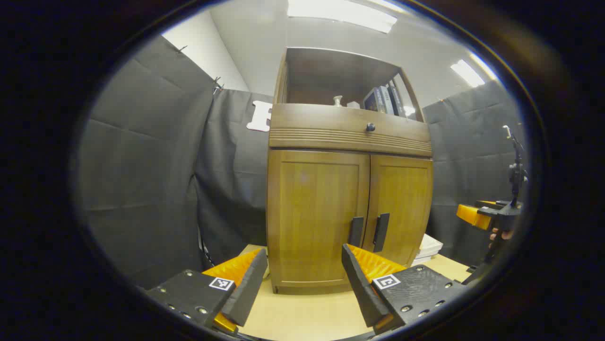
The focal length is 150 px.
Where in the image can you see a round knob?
(371, 127)

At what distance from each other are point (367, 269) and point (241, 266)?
0.306 ft

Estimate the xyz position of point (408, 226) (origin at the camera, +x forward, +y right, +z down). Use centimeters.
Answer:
(31.0, 28.6, 16.3)

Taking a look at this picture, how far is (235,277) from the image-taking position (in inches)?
2.83

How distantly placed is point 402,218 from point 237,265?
384mm

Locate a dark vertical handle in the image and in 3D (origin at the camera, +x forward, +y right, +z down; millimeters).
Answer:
(355,230), at (298, 118, 145)

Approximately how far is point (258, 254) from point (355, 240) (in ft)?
0.84

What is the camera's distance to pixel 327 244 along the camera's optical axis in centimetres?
30.8

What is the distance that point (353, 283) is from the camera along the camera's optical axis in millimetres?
77

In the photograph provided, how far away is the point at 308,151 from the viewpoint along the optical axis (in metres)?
0.32

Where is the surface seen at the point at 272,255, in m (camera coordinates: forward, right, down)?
(0.305, -0.070, 0.222)

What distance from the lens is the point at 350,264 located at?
9.6 centimetres

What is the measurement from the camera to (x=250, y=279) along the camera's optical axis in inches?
2.99

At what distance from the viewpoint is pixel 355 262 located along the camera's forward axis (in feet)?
0.31

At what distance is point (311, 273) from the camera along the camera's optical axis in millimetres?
301

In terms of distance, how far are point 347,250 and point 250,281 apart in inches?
3.42

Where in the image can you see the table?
(302, 312)

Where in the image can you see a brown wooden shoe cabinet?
[349,142]
